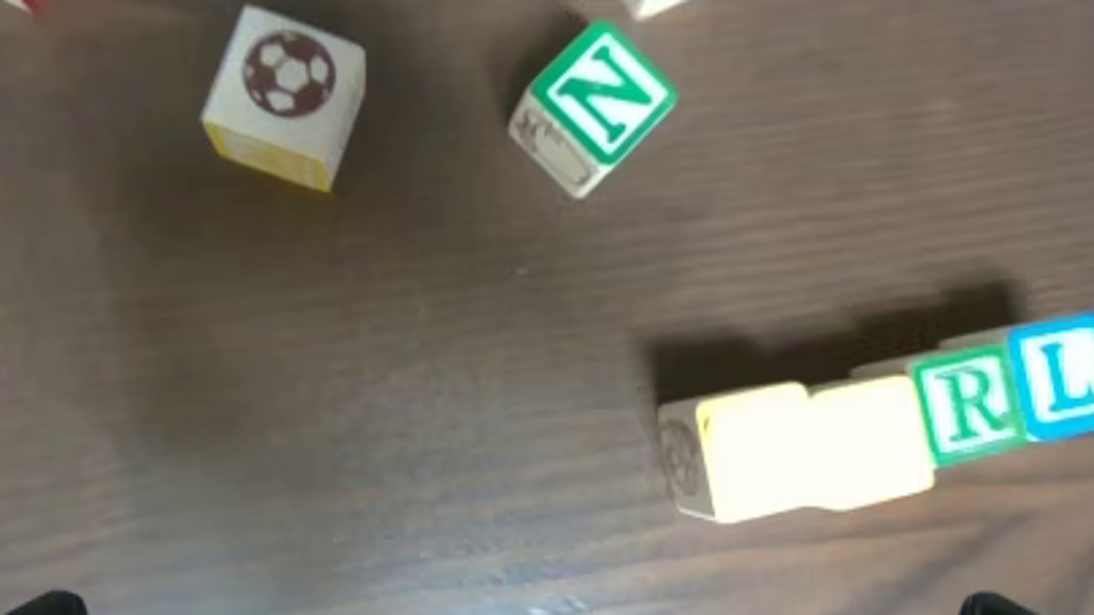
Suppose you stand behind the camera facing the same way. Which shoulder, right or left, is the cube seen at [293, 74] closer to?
left
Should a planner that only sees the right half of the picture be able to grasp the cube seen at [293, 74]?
no
